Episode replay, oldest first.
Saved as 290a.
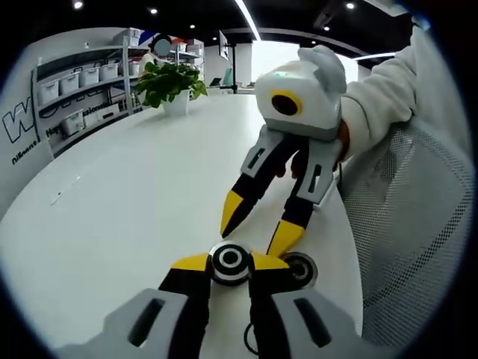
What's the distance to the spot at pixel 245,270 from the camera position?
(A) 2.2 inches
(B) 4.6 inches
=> B
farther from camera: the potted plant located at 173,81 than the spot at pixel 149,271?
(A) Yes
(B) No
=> A
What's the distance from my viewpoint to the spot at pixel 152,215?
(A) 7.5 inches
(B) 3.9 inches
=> A
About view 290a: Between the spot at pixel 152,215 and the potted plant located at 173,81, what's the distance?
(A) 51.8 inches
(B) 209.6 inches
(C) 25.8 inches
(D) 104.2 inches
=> C
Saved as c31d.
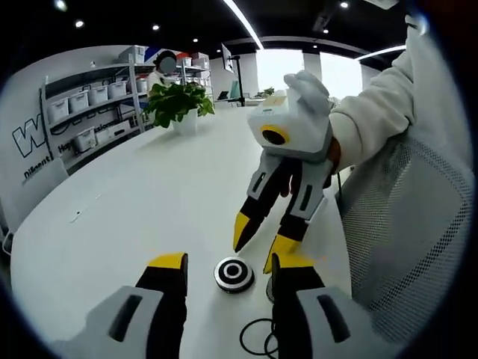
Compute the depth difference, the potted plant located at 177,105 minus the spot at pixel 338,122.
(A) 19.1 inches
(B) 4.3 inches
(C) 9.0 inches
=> A
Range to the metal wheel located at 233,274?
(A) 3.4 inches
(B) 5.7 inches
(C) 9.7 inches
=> B
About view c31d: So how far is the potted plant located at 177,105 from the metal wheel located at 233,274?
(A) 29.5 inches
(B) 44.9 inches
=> A
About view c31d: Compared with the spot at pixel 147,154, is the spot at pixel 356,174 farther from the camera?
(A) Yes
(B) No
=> B
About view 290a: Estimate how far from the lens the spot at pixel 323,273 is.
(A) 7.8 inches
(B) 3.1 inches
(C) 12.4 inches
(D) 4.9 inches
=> D
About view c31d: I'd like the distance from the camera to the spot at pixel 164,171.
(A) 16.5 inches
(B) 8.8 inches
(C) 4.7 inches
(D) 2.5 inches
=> A
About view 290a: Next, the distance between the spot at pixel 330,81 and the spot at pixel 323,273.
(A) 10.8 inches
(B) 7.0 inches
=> B
